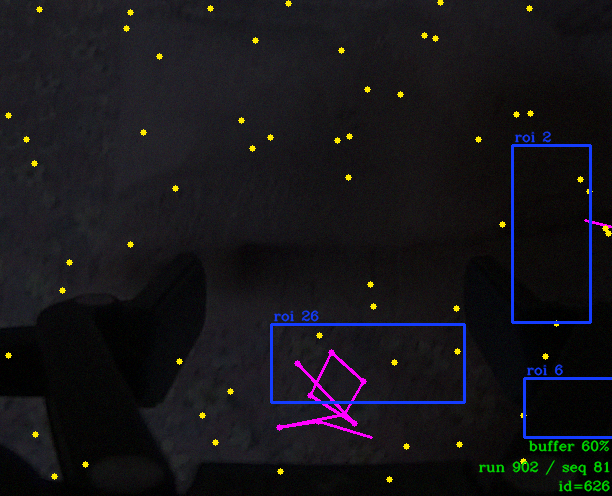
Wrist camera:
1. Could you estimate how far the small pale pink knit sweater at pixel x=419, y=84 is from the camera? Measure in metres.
0.196
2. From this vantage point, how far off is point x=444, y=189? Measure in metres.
0.195
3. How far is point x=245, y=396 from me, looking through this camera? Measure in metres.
0.183
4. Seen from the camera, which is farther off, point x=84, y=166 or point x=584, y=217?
point x=84, y=166
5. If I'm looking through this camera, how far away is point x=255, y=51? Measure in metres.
0.221
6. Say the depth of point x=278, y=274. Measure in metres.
0.201
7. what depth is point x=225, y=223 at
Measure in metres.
0.198
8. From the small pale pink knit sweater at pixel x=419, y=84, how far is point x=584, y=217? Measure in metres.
0.061
